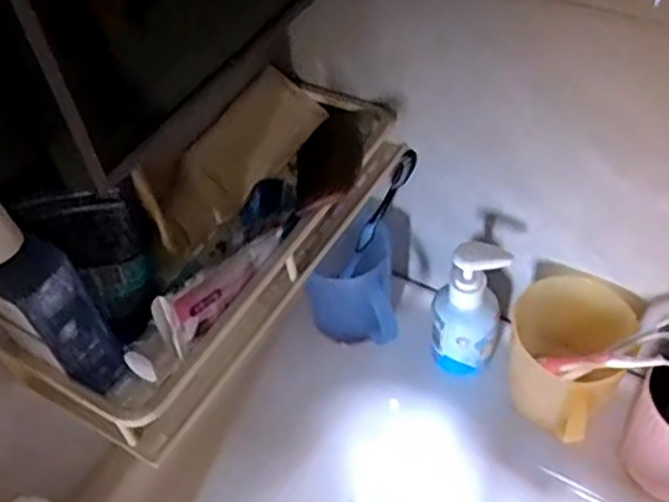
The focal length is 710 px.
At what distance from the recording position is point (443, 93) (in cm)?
50.1

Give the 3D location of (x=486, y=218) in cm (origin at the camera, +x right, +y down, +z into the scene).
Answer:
(12.1, -2.6, 56.4)

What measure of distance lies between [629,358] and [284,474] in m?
0.325

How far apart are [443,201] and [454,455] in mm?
233

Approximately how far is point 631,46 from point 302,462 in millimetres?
447

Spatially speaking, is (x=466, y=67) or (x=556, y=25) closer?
(x=556, y=25)

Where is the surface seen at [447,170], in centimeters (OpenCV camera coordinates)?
(8.8, -6.3, 55.6)

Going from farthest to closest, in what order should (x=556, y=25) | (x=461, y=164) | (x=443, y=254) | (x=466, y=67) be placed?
(x=443, y=254) > (x=461, y=164) > (x=466, y=67) > (x=556, y=25)

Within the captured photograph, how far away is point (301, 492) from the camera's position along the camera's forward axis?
65.3 cm

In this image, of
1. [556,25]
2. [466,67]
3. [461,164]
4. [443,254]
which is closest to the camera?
[556,25]

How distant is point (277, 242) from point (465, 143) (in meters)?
0.170

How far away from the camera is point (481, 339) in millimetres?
568

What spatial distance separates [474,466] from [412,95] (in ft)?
1.097

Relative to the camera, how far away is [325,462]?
65.7 centimetres

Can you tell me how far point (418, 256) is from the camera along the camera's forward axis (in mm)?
646

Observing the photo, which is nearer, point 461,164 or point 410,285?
point 461,164

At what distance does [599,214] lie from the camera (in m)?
0.500

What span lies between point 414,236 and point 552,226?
133mm

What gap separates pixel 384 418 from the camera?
0.654m

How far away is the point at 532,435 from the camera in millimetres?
618

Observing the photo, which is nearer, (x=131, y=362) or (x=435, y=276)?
(x=131, y=362)

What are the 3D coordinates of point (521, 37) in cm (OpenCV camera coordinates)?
(11.5, -13.1, 43.7)

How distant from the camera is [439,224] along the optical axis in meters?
0.600
